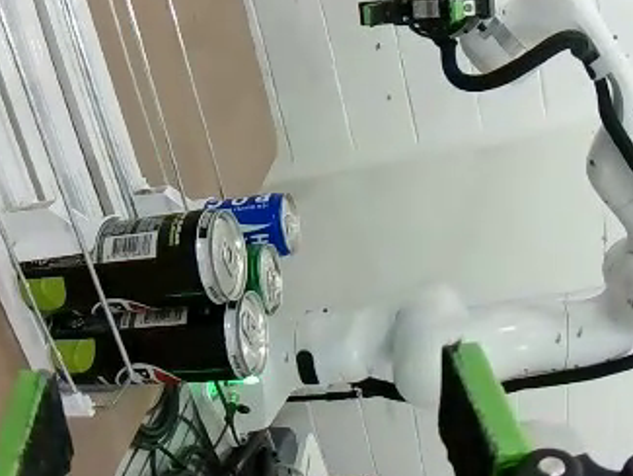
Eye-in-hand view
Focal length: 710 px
Question: Say the depth of the spot at pixel 341,455. Reply in plain English.
Answer: 280 centimetres from the camera.

Question: How much extra distance from the camera does the spot at pixel 285,121 have compared with the spot at pixel 137,235? Reply in plain English.
Answer: About 173 centimetres further away.

Question: If you stretched a string from the spot at pixel 285,121 straight to the spot at pixel 51,449, how long would it be? Reply in plain English.
Answer: About 202 centimetres apart.

Question: Please determine how far apart the spot at pixel 137,235 and the spot at pixel 532,256 are. Reply in plain English.
Answer: They're about 194 centimetres apart.

